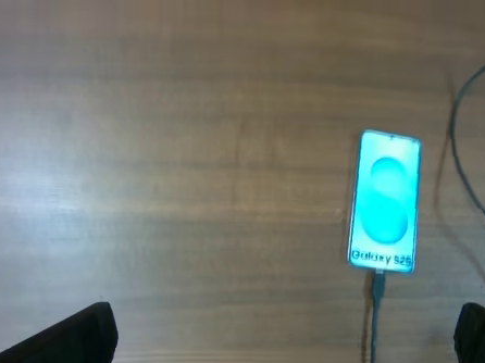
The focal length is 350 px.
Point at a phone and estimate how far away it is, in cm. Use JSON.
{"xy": [387, 180], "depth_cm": 37.7}
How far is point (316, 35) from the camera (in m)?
0.41
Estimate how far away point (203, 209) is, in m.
0.35
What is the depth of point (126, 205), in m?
0.34
